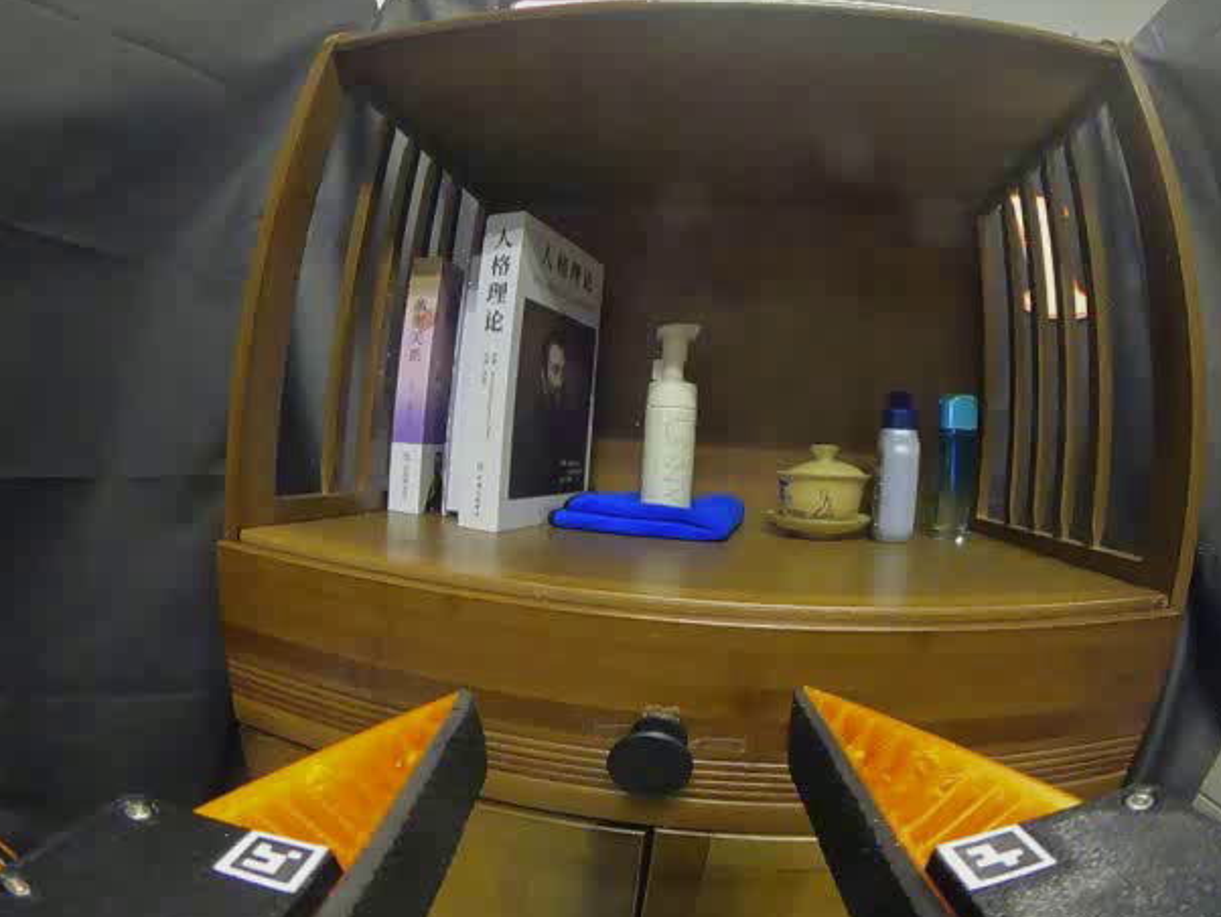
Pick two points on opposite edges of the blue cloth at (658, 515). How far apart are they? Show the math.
True size: about 14.9 cm
Opposite edges: (552, 514), (743, 517)
Apparent size = sqrt((743 - 552)^2 + (517 - 514)^2) = 191 px
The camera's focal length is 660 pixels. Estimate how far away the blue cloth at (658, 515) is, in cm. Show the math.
Distance = focal length * true size / apparent size = 660 * 14.9 / 191 = 51.5 cm
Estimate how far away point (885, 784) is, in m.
0.098
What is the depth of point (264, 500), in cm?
36.7
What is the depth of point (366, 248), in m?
0.454
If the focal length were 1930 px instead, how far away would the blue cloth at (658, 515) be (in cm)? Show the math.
Distance = focal length * true size / apparent size = 1930 * 14.9 / 191 = 150.6 cm
